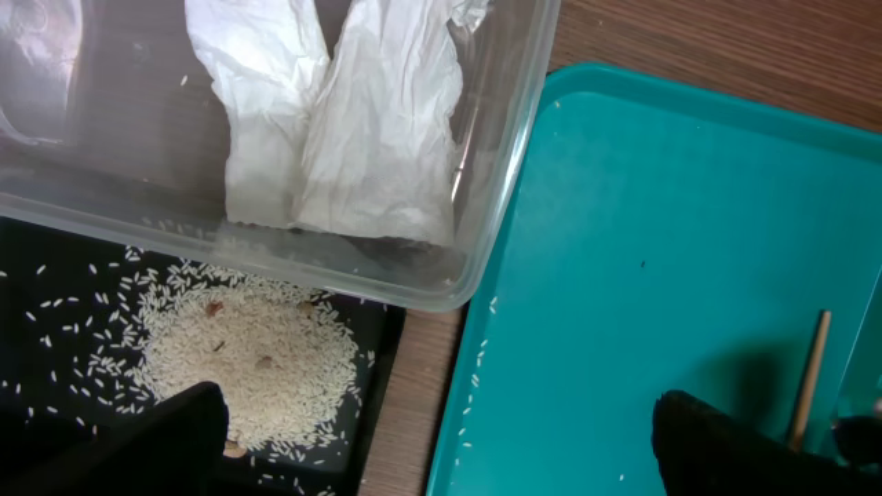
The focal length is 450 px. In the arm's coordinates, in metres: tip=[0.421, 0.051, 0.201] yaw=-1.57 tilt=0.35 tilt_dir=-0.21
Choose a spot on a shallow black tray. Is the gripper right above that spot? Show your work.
Shallow black tray: at (35, 245)
Spot straight below the gripper: (421, 299)
Error right in the picture ≈ -0.239 m
Error up in the picture ≈ 0.012 m
Picture right, in the arm's axes = (cos(yaw), sin(yaw)) = (cos(-1.57), sin(-1.57)) = (0.001, -1.000)
Picture up, in the arm's axes = (-sin(yaw), cos(yaw)) = (1.000, 0.001)
Move = error right · picture right + error up · picture up = -0.239 · (0.001, -1.000) + 0.012 · (1.000, 0.001) = (0.012, 0.239) m
Target = tip + move = (0.421, 0.051) + (0.012, 0.239) = (0.433, 0.290) m
Length of the move = √(0.012² + 0.239²) = 0.239 m
Lined up (within 0.02 m)? 0.239 ≥ 0.02, so no
